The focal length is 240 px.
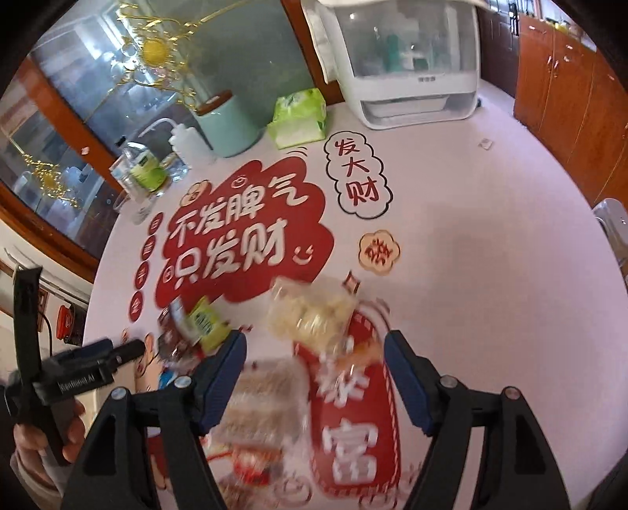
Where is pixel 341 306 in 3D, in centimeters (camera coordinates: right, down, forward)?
(2.5, 3.4, 22.0)

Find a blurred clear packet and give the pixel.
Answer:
(263, 396)

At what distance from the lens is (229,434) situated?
0.577ft

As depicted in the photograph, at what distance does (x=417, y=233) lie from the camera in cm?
26.0

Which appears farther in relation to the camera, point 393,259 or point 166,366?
point 166,366

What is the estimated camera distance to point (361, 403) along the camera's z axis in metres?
0.20

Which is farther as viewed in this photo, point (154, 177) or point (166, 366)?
point (154, 177)

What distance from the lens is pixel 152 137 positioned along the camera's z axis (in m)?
0.45

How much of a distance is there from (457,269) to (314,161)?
0.896 feet

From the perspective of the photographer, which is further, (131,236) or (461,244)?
(131,236)

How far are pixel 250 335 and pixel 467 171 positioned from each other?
367 mm

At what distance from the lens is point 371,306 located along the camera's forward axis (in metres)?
0.24

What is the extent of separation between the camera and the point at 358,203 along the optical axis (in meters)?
0.30

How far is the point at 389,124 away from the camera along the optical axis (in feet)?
1.14

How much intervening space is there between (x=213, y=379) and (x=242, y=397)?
0.440 feet

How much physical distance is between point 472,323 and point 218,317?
11.42 inches

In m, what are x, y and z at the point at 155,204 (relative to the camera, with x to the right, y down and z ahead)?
(-0.403, -0.166, 0.491)

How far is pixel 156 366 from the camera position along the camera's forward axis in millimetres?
282
